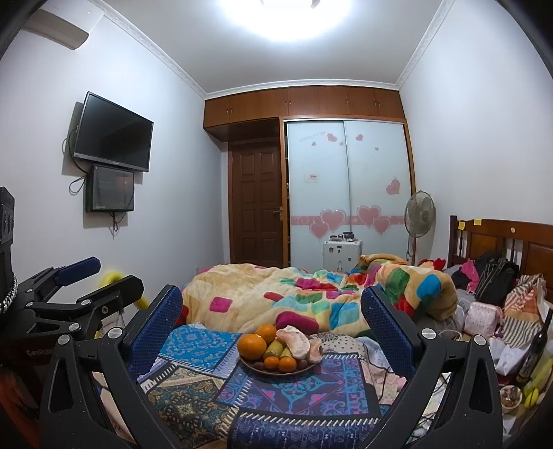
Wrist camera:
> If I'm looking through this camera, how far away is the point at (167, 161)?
Around 182.4cm
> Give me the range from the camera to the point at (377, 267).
Around 99.4cm
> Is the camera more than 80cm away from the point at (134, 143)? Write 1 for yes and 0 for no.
1
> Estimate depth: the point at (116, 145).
Around 108.9cm
